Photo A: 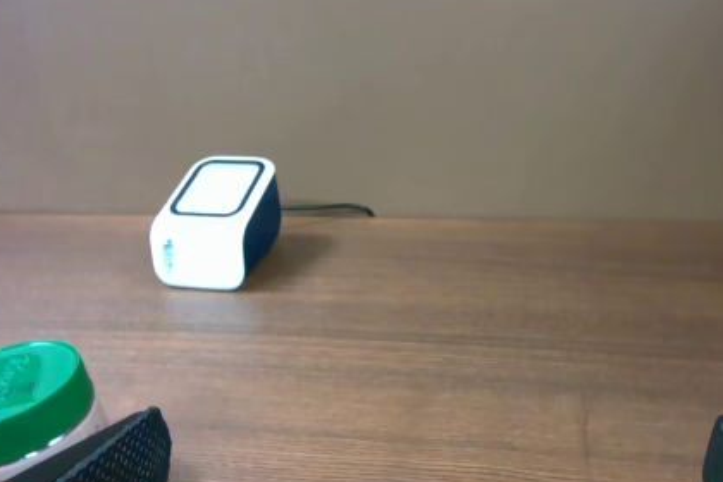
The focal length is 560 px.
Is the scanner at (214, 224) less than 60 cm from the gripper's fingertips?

Yes.

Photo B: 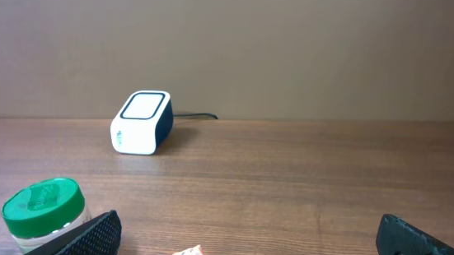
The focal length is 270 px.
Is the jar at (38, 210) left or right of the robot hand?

Left, that's it.

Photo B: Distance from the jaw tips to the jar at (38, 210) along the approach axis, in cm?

12.4 cm.

